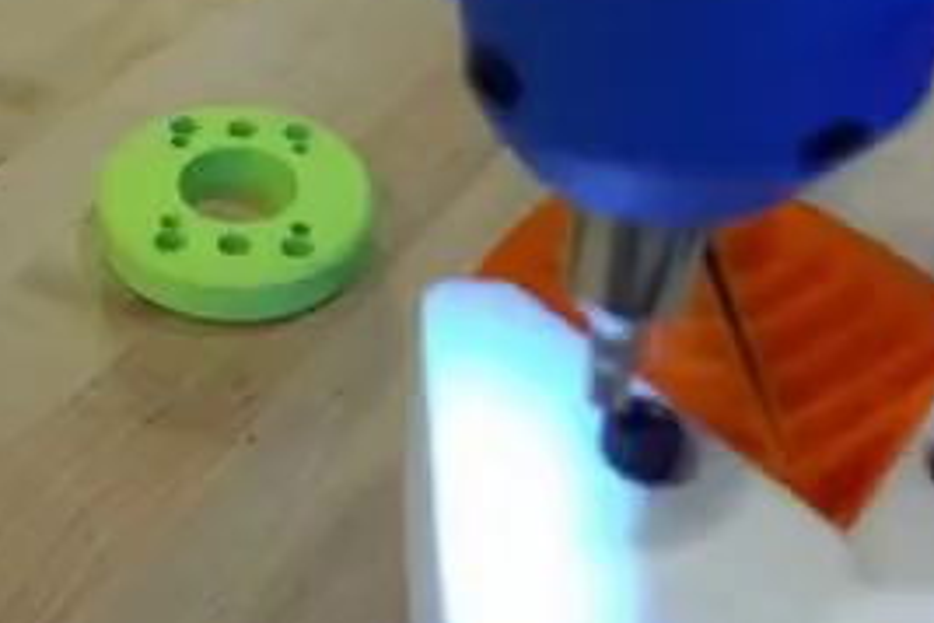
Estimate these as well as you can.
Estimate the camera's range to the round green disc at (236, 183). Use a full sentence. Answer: Along the camera's viewing axis, the round green disc at (236, 183) is 42.8 cm out.
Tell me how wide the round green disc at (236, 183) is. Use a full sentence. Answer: The true width of the round green disc at (236, 183) is 8.6 cm.
